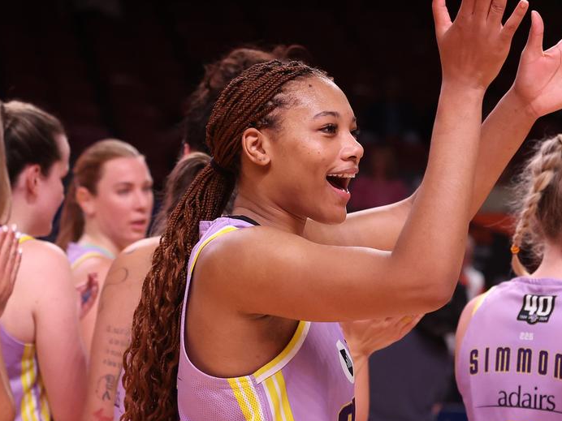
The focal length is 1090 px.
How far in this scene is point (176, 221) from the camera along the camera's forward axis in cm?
209

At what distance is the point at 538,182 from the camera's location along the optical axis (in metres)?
2.81

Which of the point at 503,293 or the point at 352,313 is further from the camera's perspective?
the point at 503,293

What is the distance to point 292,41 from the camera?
43.2 ft

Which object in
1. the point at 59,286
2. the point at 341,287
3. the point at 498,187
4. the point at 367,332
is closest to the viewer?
the point at 341,287

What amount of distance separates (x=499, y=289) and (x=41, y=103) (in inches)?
344

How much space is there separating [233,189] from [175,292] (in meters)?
0.24

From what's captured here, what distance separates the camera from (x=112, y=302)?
2.85m

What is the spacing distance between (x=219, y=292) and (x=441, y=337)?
2806mm

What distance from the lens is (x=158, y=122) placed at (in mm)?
11209

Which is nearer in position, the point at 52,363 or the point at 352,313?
the point at 352,313

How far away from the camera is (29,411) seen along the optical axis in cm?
297

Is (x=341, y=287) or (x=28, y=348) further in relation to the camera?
(x=28, y=348)

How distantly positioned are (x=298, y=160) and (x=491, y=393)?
41.4 inches

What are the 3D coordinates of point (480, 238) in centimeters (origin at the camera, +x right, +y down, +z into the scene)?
(180, 26, 978)

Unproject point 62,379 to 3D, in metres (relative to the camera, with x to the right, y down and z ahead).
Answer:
(-0.59, 0.46, 2.92)

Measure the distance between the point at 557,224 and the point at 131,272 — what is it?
1.09 metres

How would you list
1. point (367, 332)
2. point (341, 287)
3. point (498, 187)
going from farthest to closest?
point (498, 187) > point (367, 332) > point (341, 287)

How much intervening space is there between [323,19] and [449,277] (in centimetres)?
1266

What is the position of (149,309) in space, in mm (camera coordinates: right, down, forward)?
(-253, 190, 2082)

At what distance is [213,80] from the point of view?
2.98m

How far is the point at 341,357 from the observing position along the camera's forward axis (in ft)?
6.69

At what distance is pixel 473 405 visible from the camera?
275 cm
